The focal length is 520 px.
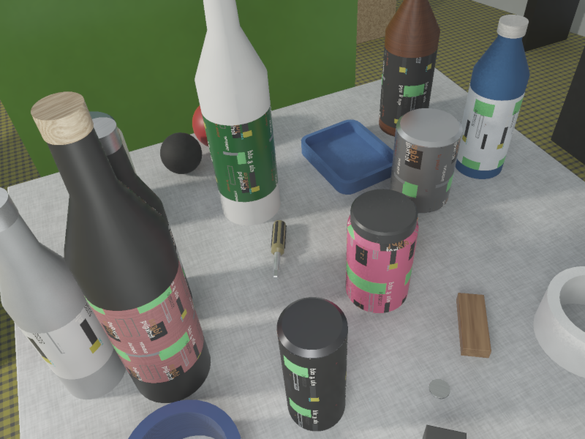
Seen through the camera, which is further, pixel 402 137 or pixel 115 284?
pixel 402 137

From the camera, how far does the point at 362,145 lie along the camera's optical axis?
2.429ft

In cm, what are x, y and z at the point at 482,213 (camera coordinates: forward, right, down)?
(63.7, 23.5, -0.8)

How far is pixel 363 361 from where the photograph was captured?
505 mm

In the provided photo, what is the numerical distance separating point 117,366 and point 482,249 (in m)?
0.413

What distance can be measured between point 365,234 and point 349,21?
0.780m

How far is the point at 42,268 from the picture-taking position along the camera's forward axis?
1.275 feet

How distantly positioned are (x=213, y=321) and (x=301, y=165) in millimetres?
271

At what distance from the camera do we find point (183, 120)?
110.0 centimetres

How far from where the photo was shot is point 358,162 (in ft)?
2.347

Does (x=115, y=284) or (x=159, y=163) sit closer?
(x=115, y=284)

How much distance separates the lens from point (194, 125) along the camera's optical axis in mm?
727

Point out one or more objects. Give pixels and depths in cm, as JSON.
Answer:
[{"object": "bottle", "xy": [493, 101], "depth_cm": 59.9}, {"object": "block", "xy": [473, 325], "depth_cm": 51.0}]

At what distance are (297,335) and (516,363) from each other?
248 millimetres

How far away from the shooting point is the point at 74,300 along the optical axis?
1.357 ft

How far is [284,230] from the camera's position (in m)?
0.620

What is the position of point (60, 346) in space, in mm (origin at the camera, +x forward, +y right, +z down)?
(427, -192, 105)

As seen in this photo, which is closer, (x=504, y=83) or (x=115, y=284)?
(x=115, y=284)
